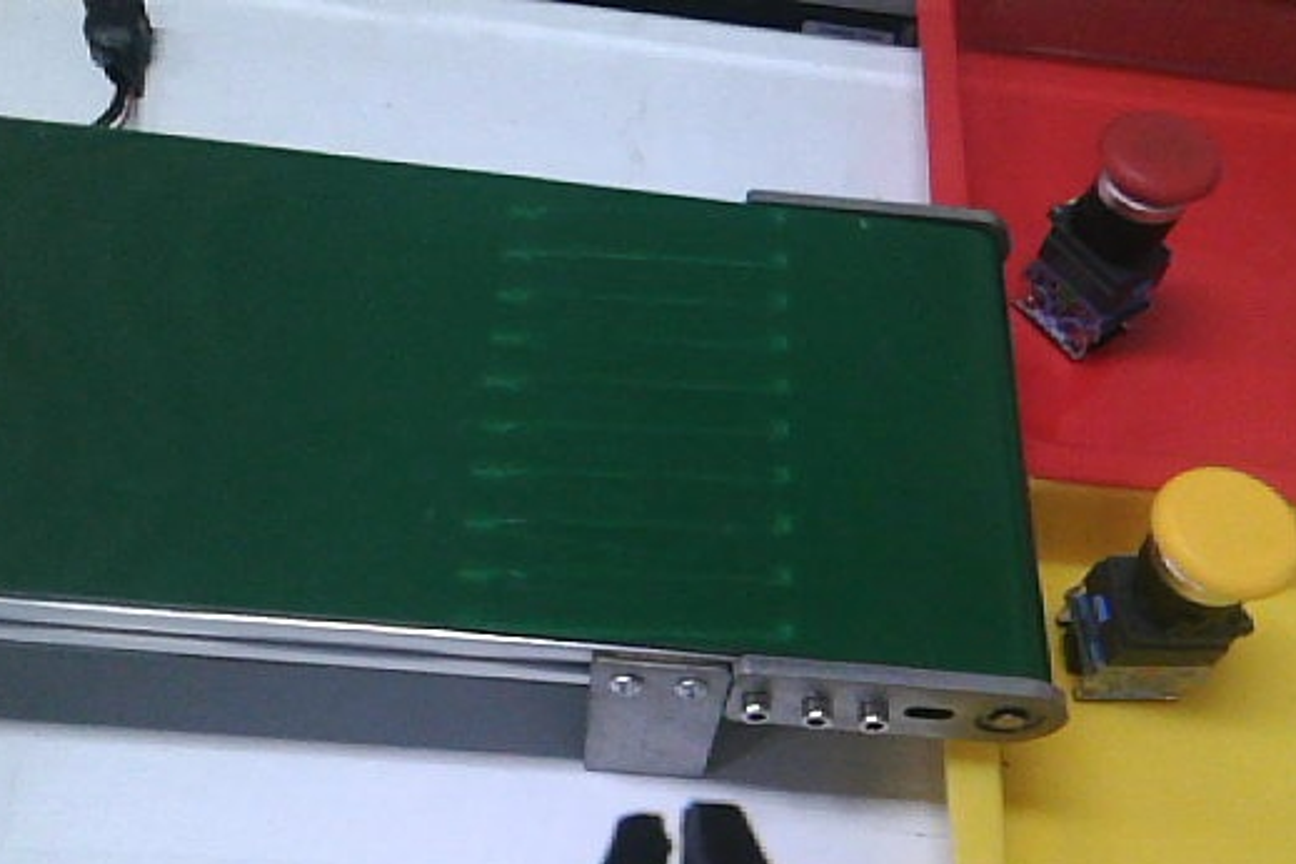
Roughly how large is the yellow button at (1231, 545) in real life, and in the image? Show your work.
True size ~ 3.6 cm
Endpoints: (1205, 468), (1250, 601)
Size in pixels = sqrt((1250 - 1205)**2 + (601 - 468)**2) = 140 px
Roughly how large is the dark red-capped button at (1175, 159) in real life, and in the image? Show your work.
True size ~ 3.5 cm
Endpoints: (1104, 159), (1219, 159)
Size in pixels = 1219 - 1104 = 115 px
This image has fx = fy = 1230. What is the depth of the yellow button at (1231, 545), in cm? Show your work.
Distance from the camera = focal length * true size / size in pixels = 1230 * 3.6 / 140 = 31.6 cm
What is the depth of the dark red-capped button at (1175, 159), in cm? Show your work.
Distance from the camera = focal length * true size / size in pixels = 1230 * 3.5 / 115 = 37.4 cm
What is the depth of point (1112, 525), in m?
0.379
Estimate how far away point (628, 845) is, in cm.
10.5
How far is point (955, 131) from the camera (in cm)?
44.2
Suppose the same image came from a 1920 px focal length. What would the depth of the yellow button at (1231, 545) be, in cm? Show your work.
Distance from the camera = focal length * true size / size in pixels = 1920 * 3.6 / 140 = 49.4 cm
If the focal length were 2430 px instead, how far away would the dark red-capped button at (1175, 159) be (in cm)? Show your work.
Distance from the camera = focal length * true size / size in pixels = 2430 * 3.5 / 115 = 74.0 cm
